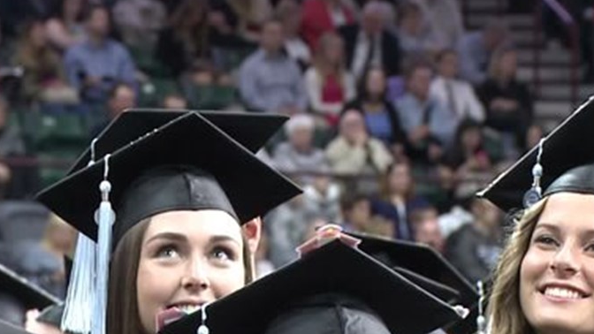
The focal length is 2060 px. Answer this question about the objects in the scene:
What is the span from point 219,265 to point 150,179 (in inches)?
13.6

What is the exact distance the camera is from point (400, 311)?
399 cm

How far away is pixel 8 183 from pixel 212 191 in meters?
6.90

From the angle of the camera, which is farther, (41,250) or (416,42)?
(416,42)

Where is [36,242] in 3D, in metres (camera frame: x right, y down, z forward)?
(-1.36, 0.40, 10.76)

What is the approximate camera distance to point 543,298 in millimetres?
4009

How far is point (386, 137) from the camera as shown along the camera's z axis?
13109mm

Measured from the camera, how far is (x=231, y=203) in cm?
462

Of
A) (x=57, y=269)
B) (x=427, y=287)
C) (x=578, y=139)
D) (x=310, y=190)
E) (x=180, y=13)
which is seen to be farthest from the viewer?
(x=180, y=13)

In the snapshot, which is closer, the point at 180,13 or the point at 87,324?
the point at 87,324

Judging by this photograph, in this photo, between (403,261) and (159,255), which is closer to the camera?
(159,255)

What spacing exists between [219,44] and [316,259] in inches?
400

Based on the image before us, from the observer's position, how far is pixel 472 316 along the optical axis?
5853mm

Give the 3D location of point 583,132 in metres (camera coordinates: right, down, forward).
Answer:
(0.59, -0.07, 4.28)

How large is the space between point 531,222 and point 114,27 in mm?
9905

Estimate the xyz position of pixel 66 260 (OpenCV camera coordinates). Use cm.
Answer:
(-67, 27, 596)

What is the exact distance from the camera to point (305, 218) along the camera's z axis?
11.4 meters

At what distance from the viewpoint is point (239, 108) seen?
13.2m

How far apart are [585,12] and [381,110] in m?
2.84

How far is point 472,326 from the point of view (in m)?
5.99

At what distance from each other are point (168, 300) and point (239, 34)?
32.8ft

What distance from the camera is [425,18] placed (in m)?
14.9

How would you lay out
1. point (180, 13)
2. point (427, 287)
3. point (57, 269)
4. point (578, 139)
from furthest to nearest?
point (180, 13) > point (57, 269) > point (427, 287) > point (578, 139)
